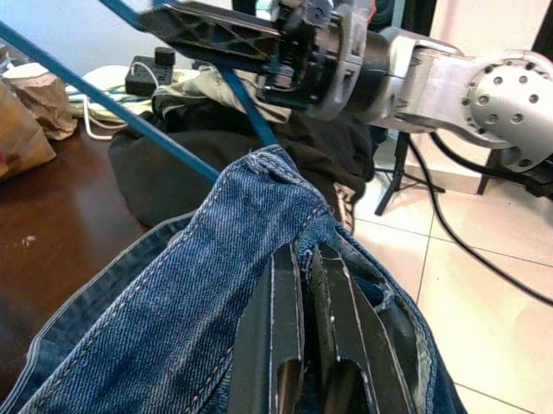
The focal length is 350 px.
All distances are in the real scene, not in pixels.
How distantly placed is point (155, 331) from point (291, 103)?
6.47 inches

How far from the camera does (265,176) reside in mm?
124

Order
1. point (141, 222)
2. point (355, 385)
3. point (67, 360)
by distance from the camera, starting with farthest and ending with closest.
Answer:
point (141, 222) > point (67, 360) > point (355, 385)

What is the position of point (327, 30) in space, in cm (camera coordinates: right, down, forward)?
(2.7, -9.6, 19.4)

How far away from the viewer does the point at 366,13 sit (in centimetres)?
20.1

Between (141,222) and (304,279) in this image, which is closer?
(304,279)

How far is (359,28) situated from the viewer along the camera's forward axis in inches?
7.82

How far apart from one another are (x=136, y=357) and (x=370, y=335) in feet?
0.21

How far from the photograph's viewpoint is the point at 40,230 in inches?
17.47

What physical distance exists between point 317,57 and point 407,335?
151 millimetres

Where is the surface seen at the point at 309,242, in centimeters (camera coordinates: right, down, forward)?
(0.9, 1.1, 10.5)

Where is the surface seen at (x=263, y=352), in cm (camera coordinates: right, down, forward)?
(-0.3, 2.7, 6.5)

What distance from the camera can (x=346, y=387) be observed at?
64mm

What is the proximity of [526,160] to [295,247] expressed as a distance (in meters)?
0.20

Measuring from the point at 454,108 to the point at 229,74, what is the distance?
14.3 centimetres

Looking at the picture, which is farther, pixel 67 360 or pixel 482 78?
pixel 482 78

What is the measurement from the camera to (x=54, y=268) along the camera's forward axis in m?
0.39

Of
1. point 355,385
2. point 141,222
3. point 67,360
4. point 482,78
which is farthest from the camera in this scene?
point 141,222

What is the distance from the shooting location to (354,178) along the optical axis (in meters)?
0.46

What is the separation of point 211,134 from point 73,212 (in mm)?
211

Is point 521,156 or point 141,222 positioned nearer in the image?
point 521,156

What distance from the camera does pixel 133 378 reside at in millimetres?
95

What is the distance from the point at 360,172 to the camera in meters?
0.49
